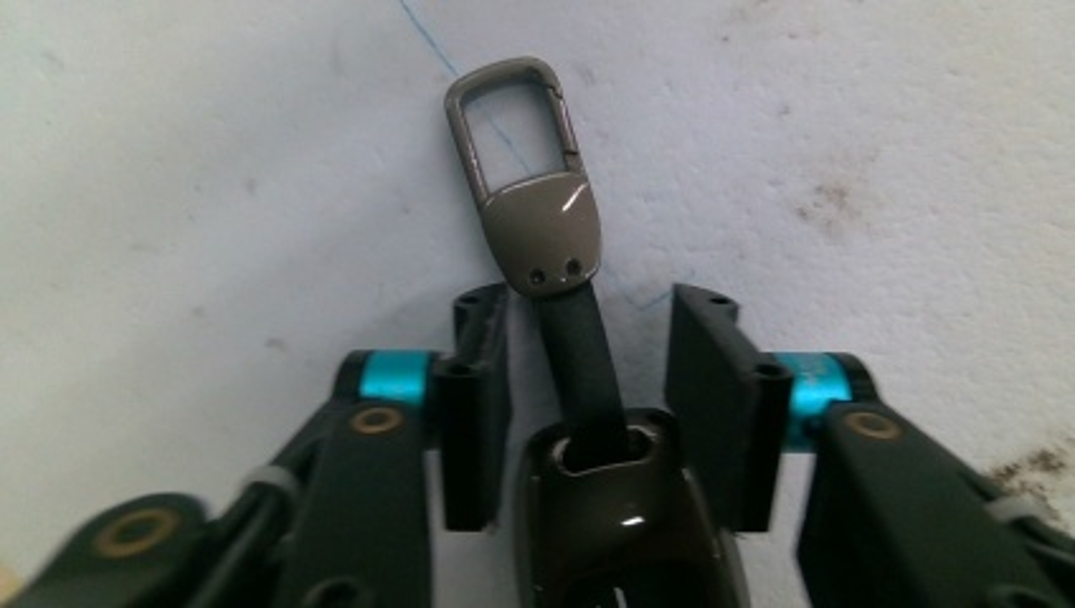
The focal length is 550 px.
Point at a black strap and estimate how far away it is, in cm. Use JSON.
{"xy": [569, 312], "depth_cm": 9.9}
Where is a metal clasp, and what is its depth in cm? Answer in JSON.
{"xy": [538, 214], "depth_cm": 9.7}
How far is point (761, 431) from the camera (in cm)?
6.8
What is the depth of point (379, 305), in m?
0.109
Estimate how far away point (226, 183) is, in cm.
10.6
